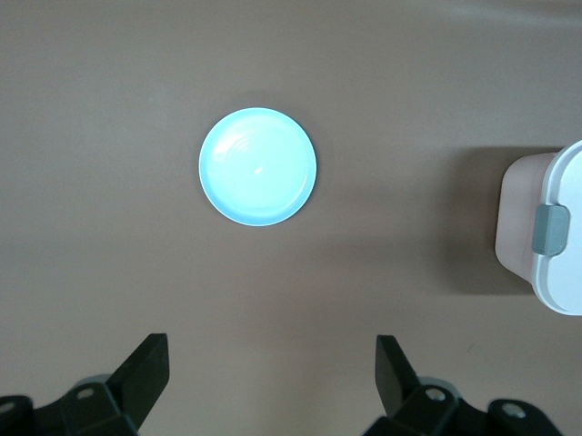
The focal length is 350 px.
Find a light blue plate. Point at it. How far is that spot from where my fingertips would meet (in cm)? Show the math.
Where the fingertips would meet: pixel (271, 355), depth ≈ 16.4 cm
Light blue plate: pixel (257, 166), depth ≈ 56.6 cm
Ahead = object depth - fingertip depth = 56.6 - 16.4 = 40.2 cm
Right of the fingertips ≈ -4.8 cm
Down from the fingertips ≈ -15.1 cm
Distance = √(ahead² + right² + down²) = √(40.2² + (-4.8)² + (-15.1)²) = 43.2 cm
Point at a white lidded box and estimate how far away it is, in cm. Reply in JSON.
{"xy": [556, 242], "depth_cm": 44.5}
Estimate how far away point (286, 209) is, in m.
0.577
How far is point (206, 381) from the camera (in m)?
0.636
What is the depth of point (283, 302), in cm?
61.4
